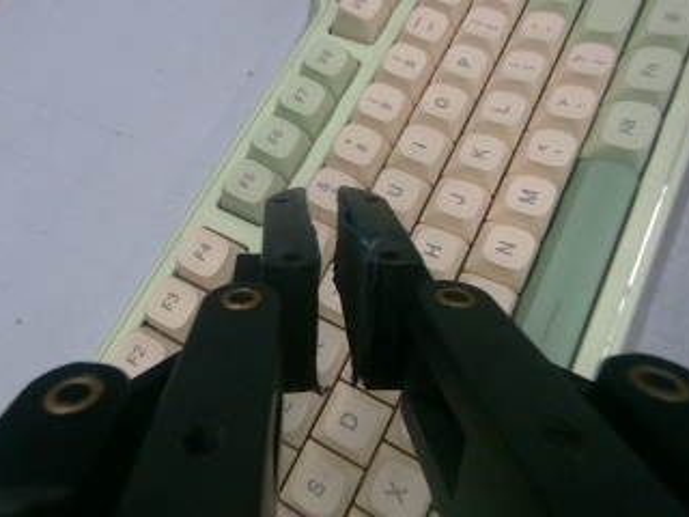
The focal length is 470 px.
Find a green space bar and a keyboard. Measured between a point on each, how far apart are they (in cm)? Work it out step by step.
Green space bar: pixel (580, 242), depth ≈ 13.6 cm
Keyboard: pixel (507, 113), depth ≈ 15.5 cm
Offset across the image ≈ 4.6 cm
Depth offset = 15.5 - 13.6 = 1.9 cm
Total distance = √(offset across the image² + depth offset²) = √(4.6² + 1.9²) = 5.0 cm
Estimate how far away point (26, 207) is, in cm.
22.7
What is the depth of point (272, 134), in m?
0.162
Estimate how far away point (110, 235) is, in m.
0.209
